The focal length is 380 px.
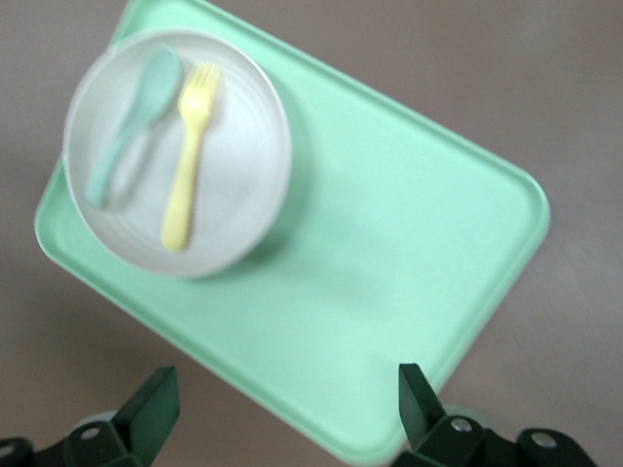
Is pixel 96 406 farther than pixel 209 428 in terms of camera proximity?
Yes

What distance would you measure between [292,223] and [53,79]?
26.9 centimetres

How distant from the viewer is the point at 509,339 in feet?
0.95

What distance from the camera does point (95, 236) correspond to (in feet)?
1.05

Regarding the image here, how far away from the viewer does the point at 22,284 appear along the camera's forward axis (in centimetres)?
37.2

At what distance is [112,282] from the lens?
0.35 meters

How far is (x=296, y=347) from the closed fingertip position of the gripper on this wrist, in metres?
0.16

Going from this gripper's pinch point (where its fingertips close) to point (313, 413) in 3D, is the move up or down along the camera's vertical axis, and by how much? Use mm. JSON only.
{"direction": "down", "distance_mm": 93}

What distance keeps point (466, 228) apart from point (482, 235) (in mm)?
13

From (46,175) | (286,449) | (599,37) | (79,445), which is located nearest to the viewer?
(79,445)

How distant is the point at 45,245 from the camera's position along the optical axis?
1.170 feet

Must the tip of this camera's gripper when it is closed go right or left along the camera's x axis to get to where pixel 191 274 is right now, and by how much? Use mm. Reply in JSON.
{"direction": "left", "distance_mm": 88}

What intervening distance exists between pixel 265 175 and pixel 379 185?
92 mm

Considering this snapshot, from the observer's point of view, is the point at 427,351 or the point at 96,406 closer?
the point at 427,351

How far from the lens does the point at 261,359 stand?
32.6 cm

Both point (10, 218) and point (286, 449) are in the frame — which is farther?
point (10, 218)

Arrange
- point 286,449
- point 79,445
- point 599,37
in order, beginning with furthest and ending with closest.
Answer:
point 286,449, point 599,37, point 79,445

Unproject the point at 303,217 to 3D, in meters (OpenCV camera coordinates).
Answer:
(-0.009, -0.015, 0.311)

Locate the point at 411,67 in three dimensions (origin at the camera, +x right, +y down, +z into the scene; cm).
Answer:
(7.5, -13.0, 29.0)

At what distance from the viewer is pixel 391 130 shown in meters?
0.29

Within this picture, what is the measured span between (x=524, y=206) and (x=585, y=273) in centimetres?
6.7

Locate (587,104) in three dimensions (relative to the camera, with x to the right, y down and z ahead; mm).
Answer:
(197, -94, 269)

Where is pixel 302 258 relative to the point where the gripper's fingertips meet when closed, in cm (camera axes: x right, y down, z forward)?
(0.1, -4.0, 15.0)

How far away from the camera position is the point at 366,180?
0.30 meters

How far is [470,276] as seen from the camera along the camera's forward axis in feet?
0.95

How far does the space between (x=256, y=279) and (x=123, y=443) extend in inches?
8.59

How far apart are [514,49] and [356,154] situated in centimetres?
13.8
